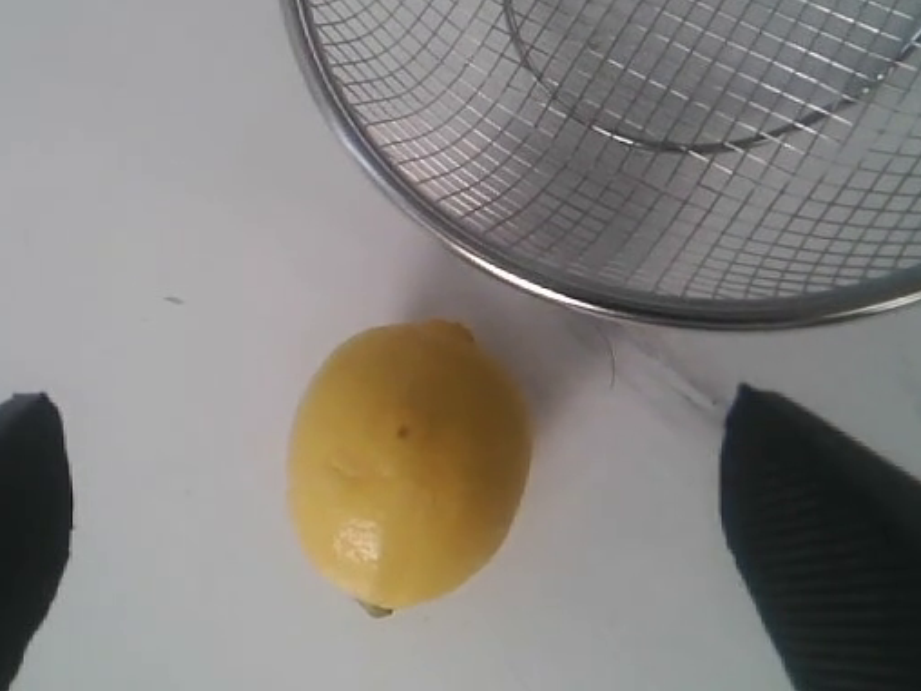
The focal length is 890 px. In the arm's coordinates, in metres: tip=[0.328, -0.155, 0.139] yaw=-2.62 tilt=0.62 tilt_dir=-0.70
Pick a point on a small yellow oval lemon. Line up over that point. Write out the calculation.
Small yellow oval lemon: at (410, 465)
Going straight down, the gripper lands at: (479, 441)
Gap right in the picture ≈ -0.014 m
Gap up in the picture ≈ -0.005 m
Picture right, in the arm's axes = (cos(yaw), sin(yaw)) = (cos(-2.62), sin(-2.62)) = (-0.867, -0.498)
Picture up, in the arm's axes = (-sin(yaw), cos(yaw)) = (0.498, -0.867)
Move = gap right × picture right + gap up × picture up = -0.014 × (-0.867, -0.498) + (-0.005) × (0.498, -0.867) = (0.010, 0.011) m
New position = tip + move = (0.328, -0.155) + (0.010, 0.011) = (0.338, -0.144) m
Distance to move = √(0.010² + 0.011²) = 0.015 m
Lined up before the move (within 0.02 m)? 0.015 < 0.02, so yes
